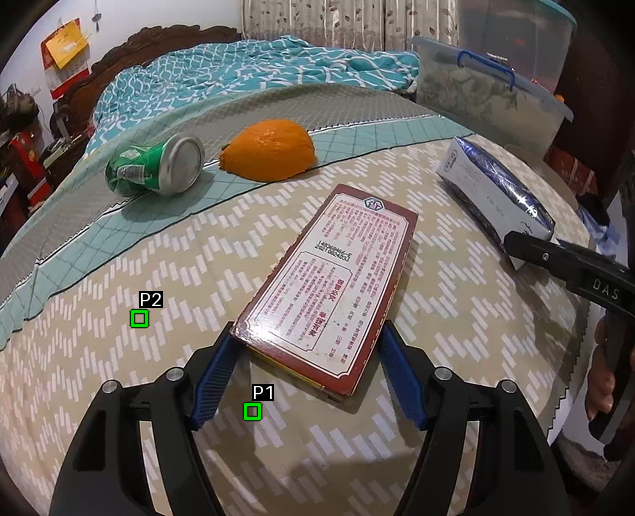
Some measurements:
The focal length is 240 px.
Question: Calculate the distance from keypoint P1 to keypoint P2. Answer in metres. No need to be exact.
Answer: 0.09

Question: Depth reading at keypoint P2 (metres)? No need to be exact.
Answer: 0.13

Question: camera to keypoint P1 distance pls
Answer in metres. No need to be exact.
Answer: 0.10

